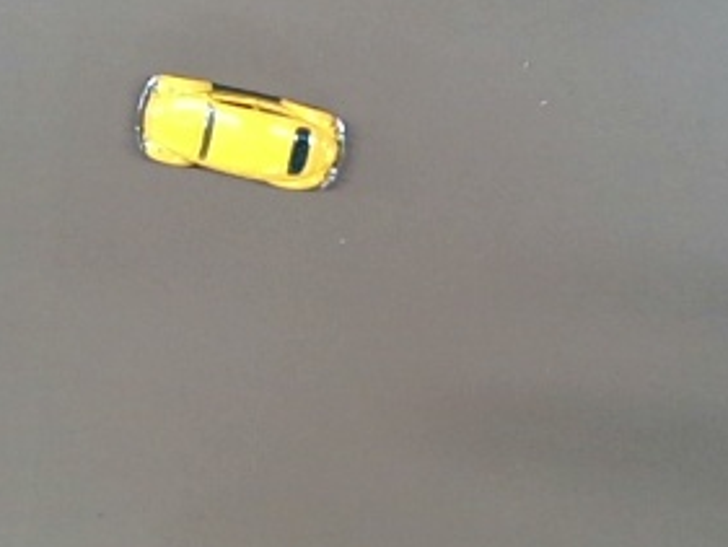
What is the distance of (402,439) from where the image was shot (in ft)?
1.98

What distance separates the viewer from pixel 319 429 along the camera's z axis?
0.60 m

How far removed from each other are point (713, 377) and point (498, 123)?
197 millimetres

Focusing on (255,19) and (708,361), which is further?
(708,361)

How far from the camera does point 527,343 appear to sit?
590 mm

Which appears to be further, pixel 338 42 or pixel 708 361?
pixel 708 361

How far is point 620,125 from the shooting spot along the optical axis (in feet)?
1.83

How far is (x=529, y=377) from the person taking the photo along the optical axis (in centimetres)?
59.5

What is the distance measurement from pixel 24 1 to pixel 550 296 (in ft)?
1.10

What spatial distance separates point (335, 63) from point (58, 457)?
28.8 centimetres

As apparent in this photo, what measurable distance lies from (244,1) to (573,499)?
350 millimetres

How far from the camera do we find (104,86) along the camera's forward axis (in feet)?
1.78

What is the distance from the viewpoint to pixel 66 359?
22.99 inches

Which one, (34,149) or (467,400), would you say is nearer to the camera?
(34,149)

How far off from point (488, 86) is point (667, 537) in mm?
295

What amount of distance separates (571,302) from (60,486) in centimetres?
32.5

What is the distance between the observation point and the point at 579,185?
1.860 feet

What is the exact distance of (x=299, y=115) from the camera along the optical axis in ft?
1.74

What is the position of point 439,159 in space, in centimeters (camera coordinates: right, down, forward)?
(4.1, -6.4, 56.1)

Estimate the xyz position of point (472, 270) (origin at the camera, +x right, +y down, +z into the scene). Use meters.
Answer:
(0.061, -0.002, 0.578)

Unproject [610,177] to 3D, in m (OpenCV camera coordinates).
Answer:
(0.136, -0.054, 0.566)
